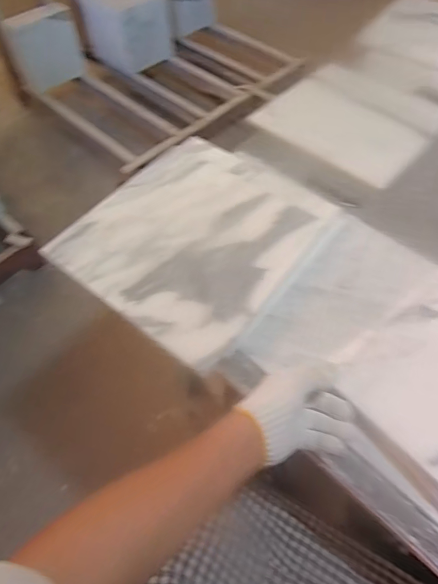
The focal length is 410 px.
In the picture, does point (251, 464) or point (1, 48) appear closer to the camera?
point (251, 464)

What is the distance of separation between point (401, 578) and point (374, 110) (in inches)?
29.80

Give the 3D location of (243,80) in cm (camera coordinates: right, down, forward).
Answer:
(14.0, -119.4, 221.4)

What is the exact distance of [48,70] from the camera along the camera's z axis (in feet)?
5.86

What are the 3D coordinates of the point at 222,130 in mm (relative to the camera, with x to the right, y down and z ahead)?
(15, -706, 1735)

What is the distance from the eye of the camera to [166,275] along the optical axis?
56.5 cm

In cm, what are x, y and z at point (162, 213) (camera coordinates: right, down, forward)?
(-8.8, -12.1, 61.9)

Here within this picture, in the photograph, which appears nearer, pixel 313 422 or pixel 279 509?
pixel 313 422

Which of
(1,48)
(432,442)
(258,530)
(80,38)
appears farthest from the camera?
(80,38)

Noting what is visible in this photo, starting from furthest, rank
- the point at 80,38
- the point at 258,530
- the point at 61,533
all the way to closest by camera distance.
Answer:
1. the point at 80,38
2. the point at 258,530
3. the point at 61,533

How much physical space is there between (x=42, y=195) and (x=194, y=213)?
4.282ft

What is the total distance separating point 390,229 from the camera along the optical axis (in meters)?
0.64

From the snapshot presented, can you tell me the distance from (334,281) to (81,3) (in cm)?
189.1

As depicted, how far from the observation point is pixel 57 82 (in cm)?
182.7

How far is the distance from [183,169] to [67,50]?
1.63 meters

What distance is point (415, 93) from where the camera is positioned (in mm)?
840

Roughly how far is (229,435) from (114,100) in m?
1.78

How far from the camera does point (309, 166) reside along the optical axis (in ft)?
2.42

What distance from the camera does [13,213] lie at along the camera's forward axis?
1.62 meters

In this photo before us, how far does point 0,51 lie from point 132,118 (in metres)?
0.65

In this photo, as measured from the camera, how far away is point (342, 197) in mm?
698

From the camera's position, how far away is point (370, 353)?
0.53 m

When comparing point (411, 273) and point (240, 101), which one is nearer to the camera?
point (411, 273)
